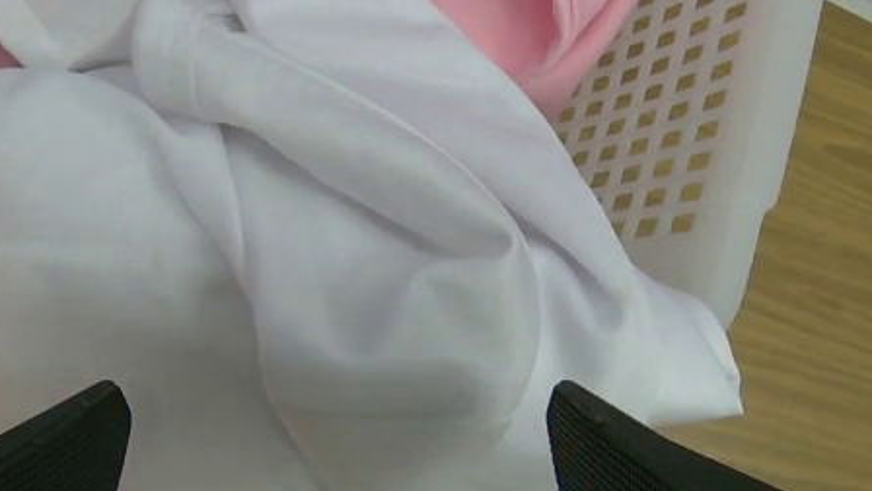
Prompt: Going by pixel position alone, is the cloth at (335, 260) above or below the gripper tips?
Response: The cloth at (335, 260) appears above the gripper tips in the camera image.

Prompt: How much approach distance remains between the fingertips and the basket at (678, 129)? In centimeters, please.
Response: The basket at (678, 129): 11.8 centimeters.

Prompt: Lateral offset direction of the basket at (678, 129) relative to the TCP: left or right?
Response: Right.

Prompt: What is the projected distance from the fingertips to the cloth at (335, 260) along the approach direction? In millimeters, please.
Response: About 32 millimeters, forward only.

